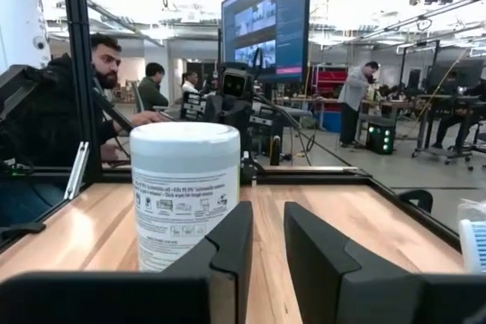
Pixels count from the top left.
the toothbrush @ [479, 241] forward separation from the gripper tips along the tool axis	0.045 meters.
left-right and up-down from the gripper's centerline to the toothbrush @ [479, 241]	Right 0.127 meters, down 0.045 meters.
